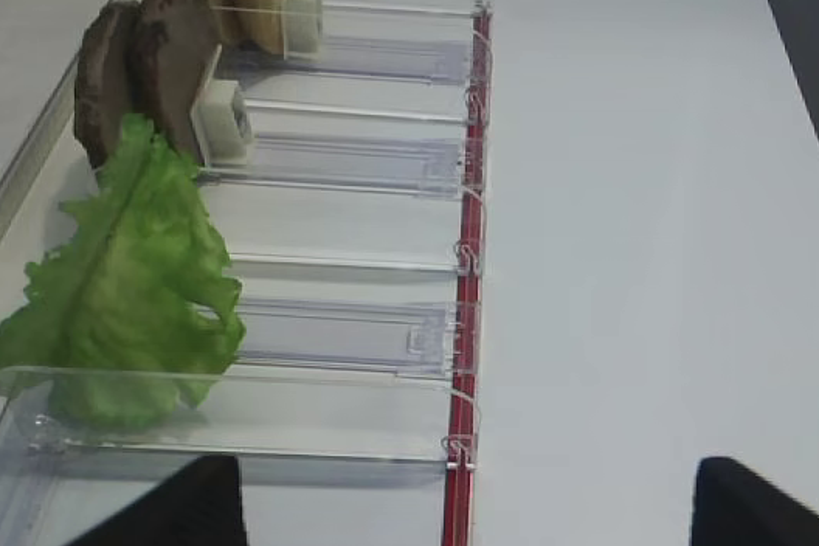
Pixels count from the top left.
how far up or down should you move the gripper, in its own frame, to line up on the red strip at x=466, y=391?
down 78 millimeters
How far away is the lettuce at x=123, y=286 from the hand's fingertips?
215 millimeters
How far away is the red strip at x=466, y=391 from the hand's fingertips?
213 millimeters
